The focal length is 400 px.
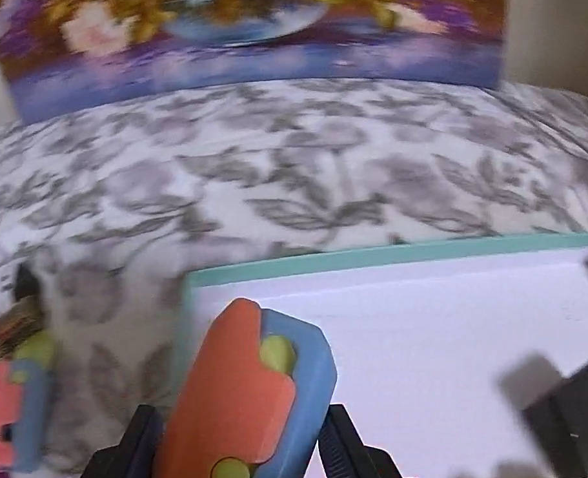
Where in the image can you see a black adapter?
(574, 429)

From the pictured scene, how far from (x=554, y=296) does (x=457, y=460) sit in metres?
0.13

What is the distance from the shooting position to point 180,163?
12.02 inches

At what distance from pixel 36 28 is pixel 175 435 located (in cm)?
47.6

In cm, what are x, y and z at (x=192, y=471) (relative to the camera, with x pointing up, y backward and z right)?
(-5.9, -8.7, -2.5)

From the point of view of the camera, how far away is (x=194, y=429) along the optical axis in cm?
9.2

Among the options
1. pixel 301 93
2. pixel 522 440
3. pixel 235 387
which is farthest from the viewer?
pixel 301 93

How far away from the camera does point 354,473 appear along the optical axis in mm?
79

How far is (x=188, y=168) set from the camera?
0.30 meters

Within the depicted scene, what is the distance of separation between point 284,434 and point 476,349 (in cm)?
15.2

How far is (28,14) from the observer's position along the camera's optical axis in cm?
33.2

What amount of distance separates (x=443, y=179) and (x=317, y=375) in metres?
0.24

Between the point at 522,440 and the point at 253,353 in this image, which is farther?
the point at 522,440

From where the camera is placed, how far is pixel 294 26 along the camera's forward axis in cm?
37.1

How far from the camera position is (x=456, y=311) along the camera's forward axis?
21.9 cm

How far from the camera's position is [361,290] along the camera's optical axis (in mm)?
230

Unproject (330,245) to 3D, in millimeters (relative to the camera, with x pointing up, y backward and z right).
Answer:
(-4, -257, 24)

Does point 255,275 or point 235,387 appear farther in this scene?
point 255,275
